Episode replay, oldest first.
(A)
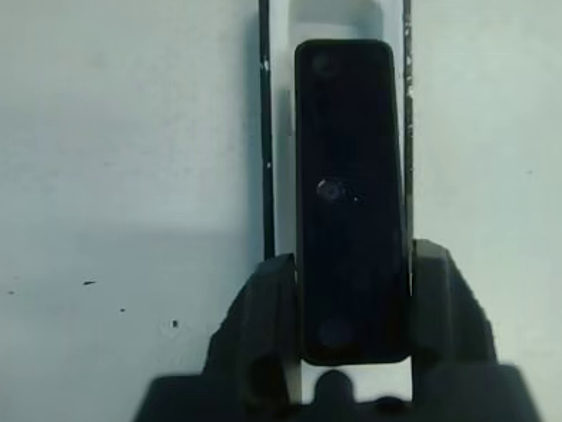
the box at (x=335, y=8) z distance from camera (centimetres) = 14.9
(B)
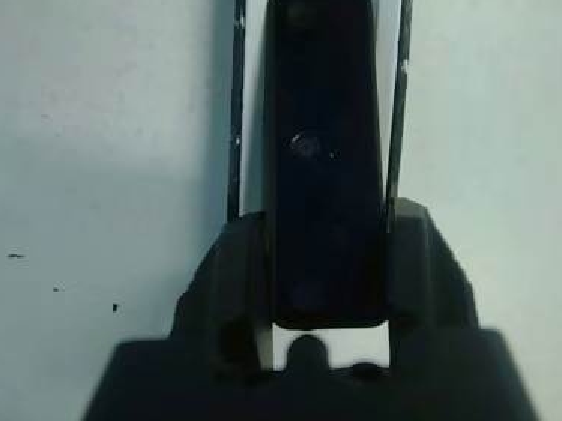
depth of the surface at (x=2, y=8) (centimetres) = 13.6
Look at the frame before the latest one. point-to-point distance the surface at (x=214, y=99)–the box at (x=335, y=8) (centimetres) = 5.2
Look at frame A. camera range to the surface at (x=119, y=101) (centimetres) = 16.7
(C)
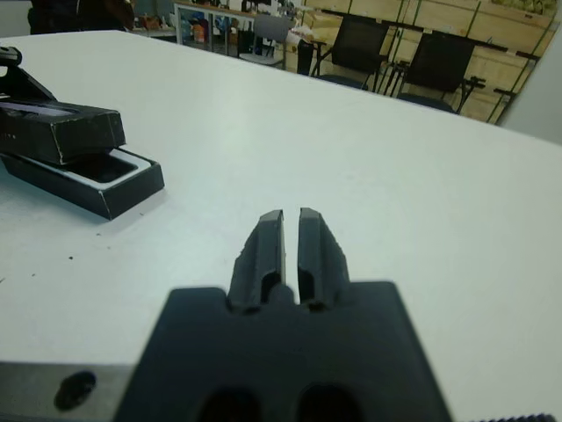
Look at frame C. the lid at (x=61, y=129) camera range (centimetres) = 15.4
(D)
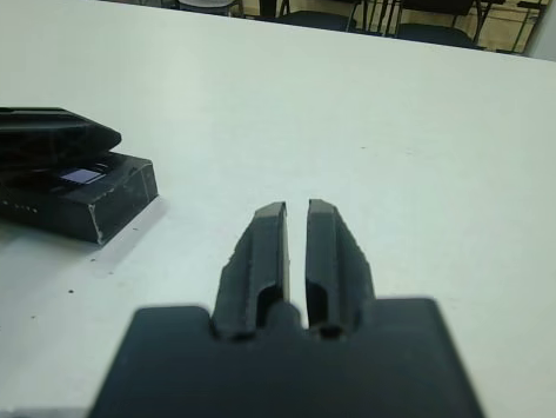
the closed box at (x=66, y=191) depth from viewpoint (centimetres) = 19.0
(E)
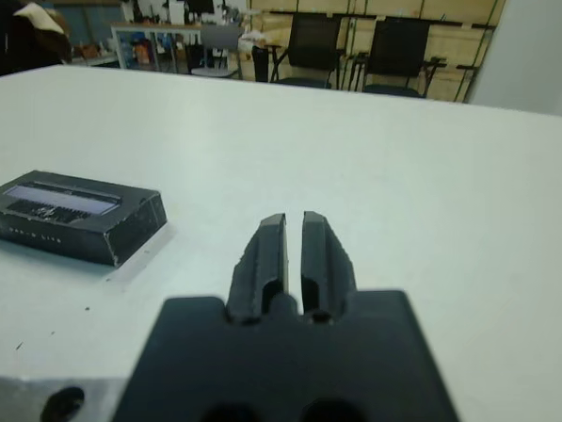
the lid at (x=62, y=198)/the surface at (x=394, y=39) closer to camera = lid at (x=62, y=198)
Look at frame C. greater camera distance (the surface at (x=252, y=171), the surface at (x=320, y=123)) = surface at (x=320, y=123)
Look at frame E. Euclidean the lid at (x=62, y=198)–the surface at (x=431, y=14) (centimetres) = 318.9
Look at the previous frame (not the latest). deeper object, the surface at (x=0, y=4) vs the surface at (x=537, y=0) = surface at (x=537, y=0)
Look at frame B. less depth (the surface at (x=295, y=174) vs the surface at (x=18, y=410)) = surface at (x=295, y=174)
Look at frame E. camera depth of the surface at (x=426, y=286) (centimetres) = 16.8
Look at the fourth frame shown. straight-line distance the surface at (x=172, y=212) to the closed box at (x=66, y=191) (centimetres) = 5.6
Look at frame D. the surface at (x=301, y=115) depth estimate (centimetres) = 34.2
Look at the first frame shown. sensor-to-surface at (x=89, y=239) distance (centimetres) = 16.1
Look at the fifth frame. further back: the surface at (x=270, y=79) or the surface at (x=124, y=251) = surface at (x=270, y=79)
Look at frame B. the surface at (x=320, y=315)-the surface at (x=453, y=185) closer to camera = surface at (x=320, y=315)
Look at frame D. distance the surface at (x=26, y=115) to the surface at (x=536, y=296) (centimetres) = 28.2
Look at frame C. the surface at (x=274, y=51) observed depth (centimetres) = 287.9
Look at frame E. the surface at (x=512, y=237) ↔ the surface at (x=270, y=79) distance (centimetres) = 271.9
